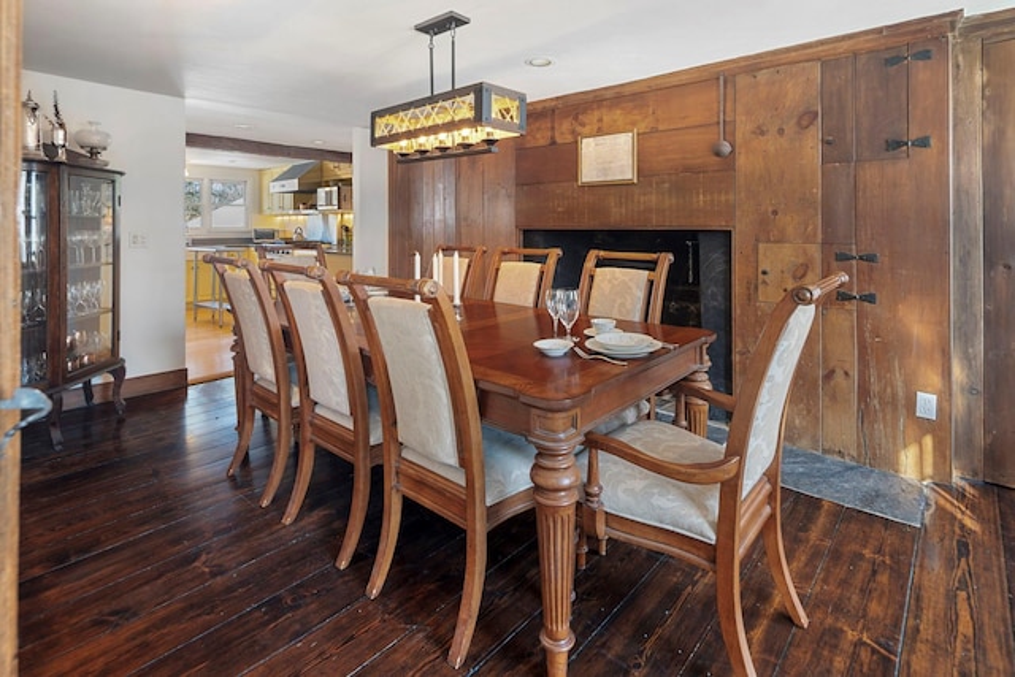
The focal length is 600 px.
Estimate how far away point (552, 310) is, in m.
2.076
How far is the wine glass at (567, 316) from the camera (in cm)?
205.9
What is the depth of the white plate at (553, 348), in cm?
188.8
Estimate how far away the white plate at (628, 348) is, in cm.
186.4
